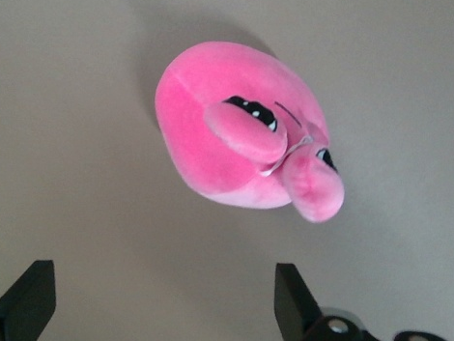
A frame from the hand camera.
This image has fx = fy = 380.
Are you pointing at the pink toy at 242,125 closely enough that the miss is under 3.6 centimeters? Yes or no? No.
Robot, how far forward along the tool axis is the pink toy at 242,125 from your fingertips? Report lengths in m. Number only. 0.09
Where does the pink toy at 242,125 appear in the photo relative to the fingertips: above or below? Above.
